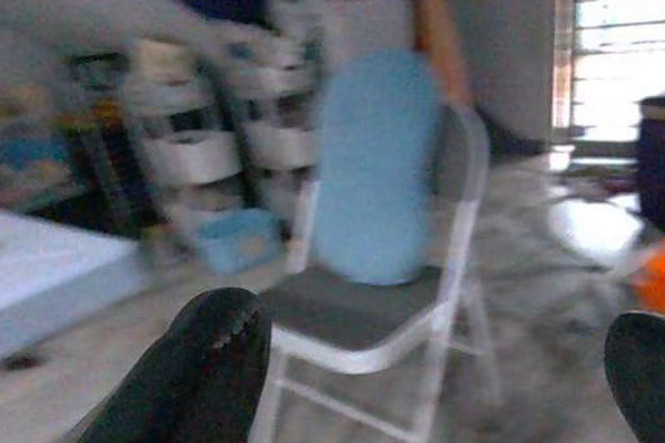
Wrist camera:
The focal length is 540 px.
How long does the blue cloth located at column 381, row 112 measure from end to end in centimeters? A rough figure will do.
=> Around 40 cm, longest side.
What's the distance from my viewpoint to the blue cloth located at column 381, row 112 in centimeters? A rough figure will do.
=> Estimated at 91 cm.
